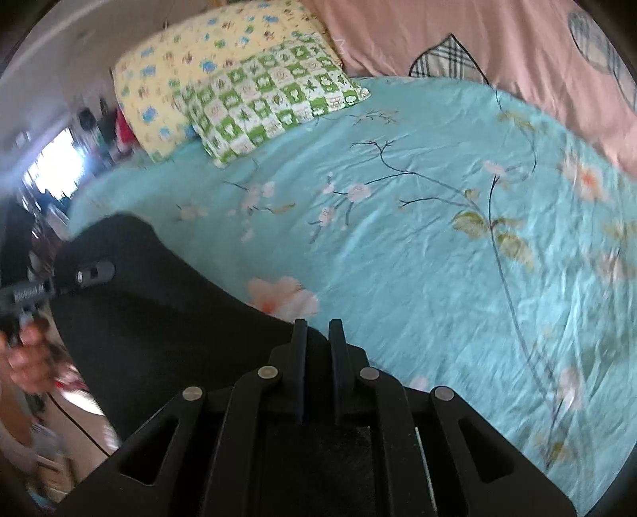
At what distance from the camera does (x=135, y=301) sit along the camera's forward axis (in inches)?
6.67

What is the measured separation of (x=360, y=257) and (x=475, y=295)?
9.3cm

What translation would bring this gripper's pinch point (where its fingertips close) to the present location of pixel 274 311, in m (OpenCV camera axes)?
(-0.032, 0.000, 0.048)

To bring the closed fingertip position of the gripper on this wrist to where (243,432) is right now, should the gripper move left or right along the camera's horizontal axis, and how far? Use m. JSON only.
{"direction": "left", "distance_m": 0.020}

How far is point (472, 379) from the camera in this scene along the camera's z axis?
0.114m

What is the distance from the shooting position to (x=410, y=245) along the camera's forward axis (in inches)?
7.28

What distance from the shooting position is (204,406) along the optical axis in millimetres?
63

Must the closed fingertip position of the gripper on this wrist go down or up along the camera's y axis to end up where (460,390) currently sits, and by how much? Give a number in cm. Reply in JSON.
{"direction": "down", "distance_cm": 4.0}

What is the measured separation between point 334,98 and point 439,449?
0.524 metres

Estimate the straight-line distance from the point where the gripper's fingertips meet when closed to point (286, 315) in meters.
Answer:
0.049

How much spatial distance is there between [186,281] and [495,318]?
231 millimetres

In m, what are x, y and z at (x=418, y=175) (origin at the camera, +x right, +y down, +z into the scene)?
(0.110, -0.093, 0.236)

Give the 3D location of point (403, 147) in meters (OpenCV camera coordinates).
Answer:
(0.112, -0.148, 0.276)

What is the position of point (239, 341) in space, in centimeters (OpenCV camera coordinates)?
(-4.7, 4.8, 13.9)

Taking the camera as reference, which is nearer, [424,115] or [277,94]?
[424,115]

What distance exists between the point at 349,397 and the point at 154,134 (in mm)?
566

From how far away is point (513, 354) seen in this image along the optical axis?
0.112 metres

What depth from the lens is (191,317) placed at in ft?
0.507

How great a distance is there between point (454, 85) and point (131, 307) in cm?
56.5

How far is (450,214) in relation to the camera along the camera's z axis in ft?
0.633

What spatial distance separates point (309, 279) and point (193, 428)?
0.477 ft

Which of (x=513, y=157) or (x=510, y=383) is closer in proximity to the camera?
(x=510, y=383)

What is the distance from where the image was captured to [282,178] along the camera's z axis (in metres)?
0.296

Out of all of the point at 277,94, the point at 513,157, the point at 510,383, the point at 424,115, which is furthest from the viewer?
the point at 277,94

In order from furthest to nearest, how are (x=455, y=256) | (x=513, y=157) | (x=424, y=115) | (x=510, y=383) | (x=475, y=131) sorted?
1. (x=424, y=115)
2. (x=475, y=131)
3. (x=513, y=157)
4. (x=455, y=256)
5. (x=510, y=383)

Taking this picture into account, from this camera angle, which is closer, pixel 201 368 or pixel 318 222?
pixel 201 368

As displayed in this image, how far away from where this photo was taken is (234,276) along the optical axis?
0.686ft
